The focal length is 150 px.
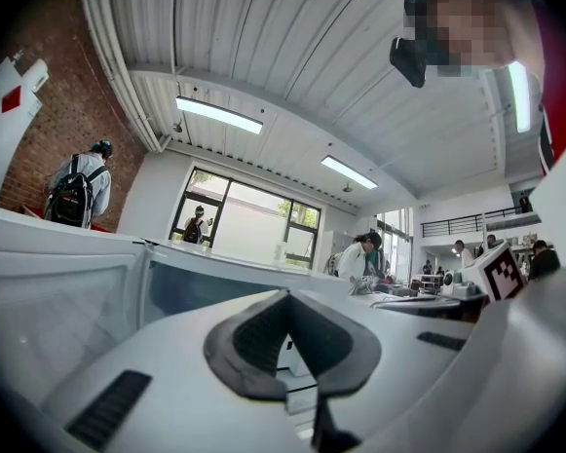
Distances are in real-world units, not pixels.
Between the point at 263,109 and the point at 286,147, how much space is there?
776 mm

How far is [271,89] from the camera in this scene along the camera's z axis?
4.152 feet

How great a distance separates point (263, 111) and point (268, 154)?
0.927m

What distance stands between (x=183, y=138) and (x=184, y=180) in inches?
33.17

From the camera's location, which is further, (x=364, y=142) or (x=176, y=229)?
(x=176, y=229)

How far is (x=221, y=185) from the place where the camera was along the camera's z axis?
2.900 meters

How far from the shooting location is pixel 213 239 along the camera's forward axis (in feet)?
8.986

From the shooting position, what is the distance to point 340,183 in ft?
9.890

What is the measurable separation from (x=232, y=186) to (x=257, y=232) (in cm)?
112.5

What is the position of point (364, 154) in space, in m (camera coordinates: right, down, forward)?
(1.176, -1.030, 1.806)

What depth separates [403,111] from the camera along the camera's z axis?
1.084 metres

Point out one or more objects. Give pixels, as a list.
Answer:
- microwave [218,283]

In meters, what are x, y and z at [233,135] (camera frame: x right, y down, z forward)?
(-0.833, -1.502, 2.131)

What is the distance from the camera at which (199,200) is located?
2.690m

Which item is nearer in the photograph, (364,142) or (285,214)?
(364,142)

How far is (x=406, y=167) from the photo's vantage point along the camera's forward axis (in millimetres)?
1940

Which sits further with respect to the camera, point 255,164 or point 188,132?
point 255,164

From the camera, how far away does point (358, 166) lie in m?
2.316
